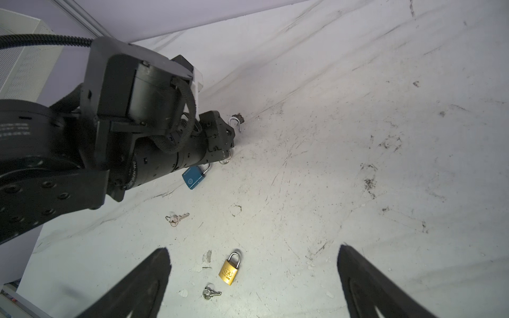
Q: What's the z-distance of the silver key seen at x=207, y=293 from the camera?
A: Roughly 28.8 cm from the viewpoint.
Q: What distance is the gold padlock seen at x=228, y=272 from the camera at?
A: Around 27.9 cm.
